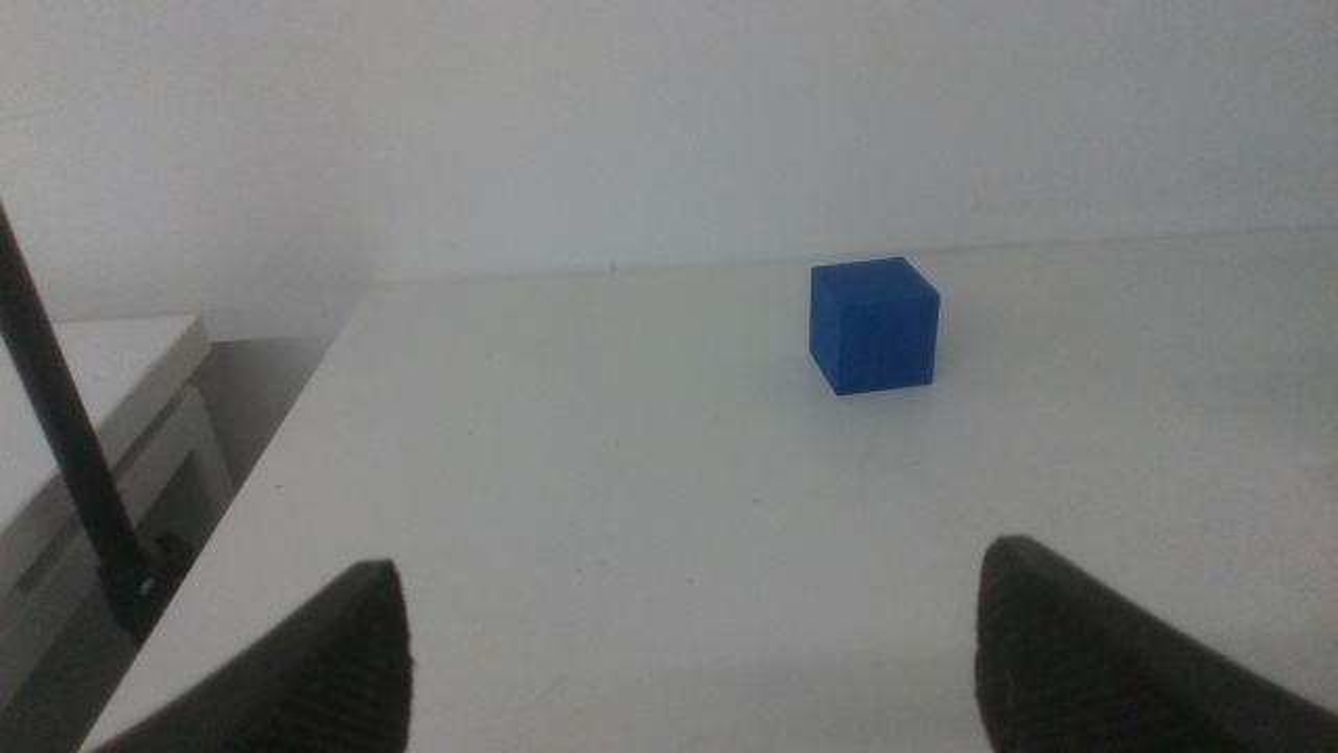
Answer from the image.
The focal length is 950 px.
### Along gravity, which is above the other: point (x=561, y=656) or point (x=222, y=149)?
point (x=222, y=149)

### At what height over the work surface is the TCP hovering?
approx. 16.1 centimetres

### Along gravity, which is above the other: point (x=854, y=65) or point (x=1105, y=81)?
point (x=854, y=65)

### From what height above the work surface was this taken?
approx. 24.6 centimetres

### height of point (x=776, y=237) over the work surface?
approx. 2.1 centimetres

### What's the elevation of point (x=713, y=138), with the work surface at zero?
approx. 8.8 centimetres

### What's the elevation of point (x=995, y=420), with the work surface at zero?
approx. 0.0 centimetres

